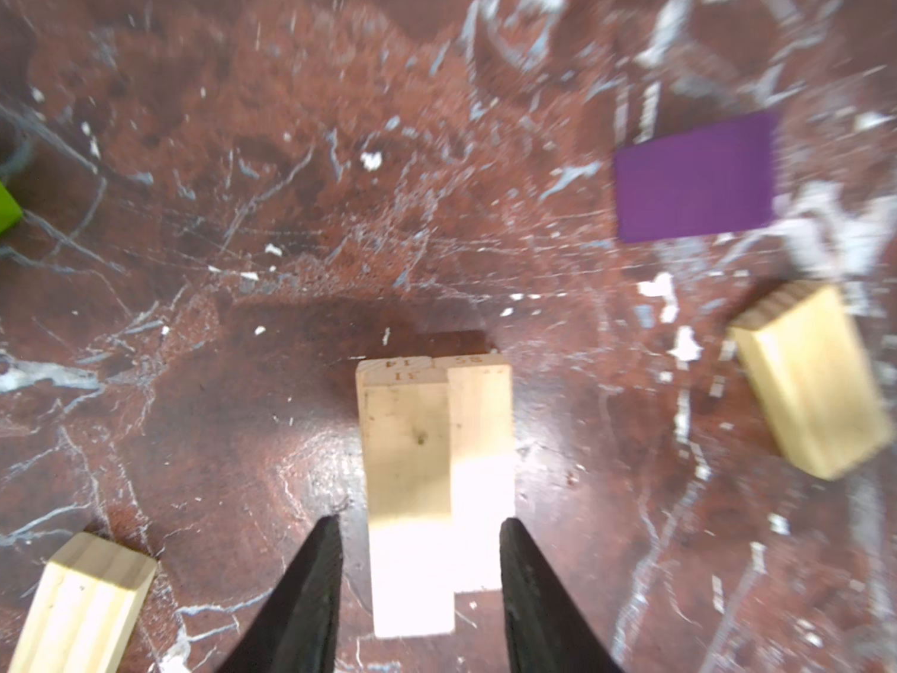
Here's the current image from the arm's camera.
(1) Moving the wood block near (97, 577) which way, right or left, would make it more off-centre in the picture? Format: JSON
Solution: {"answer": "left"}
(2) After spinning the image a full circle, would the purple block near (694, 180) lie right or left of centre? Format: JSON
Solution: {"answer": "right"}
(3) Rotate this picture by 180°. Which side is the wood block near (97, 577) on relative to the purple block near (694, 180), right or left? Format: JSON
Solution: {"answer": "right"}
